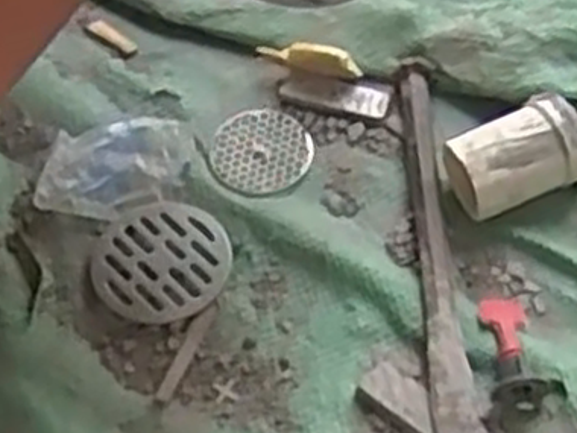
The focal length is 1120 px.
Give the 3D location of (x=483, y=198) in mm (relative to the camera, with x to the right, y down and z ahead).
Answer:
(111, -10, 638)

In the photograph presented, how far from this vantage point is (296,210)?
2.242ft

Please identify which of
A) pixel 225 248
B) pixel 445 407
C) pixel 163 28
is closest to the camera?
pixel 445 407

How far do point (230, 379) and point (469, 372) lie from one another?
131 mm

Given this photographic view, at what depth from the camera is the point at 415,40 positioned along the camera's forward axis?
72.1 centimetres

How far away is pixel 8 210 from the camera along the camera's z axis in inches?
27.09

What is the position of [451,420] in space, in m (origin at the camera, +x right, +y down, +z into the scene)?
(0.085, 0.105, 0.592)

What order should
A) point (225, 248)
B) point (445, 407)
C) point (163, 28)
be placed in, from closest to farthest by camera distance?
1. point (445, 407)
2. point (225, 248)
3. point (163, 28)

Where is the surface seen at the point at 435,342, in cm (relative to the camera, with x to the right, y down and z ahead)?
(7.9, 6.7, 61.1)

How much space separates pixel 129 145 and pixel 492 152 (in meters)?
0.23

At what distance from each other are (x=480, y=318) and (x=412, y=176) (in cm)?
9.9

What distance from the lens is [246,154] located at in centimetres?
70.6

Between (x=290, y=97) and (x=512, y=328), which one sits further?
(x=290, y=97)

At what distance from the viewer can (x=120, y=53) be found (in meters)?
0.76

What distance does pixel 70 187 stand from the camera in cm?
69.5

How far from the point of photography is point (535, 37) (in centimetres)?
69.4

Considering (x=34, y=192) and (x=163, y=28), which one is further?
(x=163, y=28)

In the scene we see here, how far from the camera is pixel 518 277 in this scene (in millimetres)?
649

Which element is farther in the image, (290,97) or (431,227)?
(290,97)

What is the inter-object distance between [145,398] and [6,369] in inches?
3.05

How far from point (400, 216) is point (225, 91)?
146 mm

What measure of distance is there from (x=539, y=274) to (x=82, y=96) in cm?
31.4

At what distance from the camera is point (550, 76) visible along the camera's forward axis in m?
0.69
